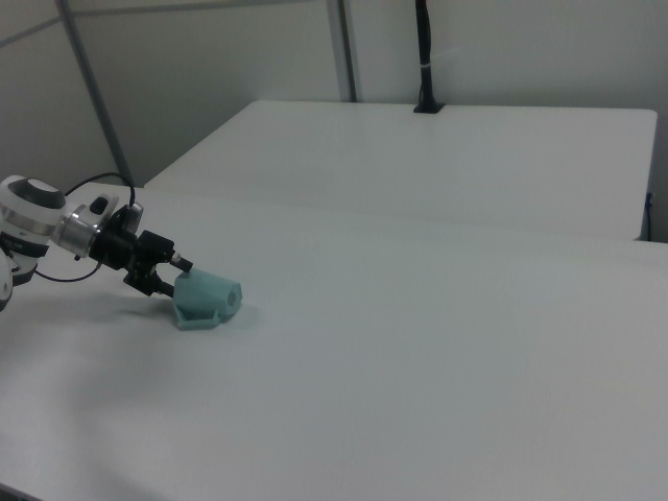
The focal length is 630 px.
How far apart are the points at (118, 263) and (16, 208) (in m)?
0.199
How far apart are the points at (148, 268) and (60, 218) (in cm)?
18.1
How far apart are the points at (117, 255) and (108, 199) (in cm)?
10.0
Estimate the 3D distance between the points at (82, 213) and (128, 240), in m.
0.091
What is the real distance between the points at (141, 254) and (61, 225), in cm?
14.4
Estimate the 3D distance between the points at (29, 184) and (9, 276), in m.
0.389
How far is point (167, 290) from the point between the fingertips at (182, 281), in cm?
4.6
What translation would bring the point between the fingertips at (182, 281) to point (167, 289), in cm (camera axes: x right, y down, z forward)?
-3.4, 1.7, 2.6
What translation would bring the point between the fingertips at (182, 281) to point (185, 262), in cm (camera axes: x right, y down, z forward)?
1.5, -3.6, -4.0
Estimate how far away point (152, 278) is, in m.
1.219
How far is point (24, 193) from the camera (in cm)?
102.1
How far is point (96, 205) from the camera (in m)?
1.129
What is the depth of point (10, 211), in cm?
101.5
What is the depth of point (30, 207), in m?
1.018
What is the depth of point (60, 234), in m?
1.118
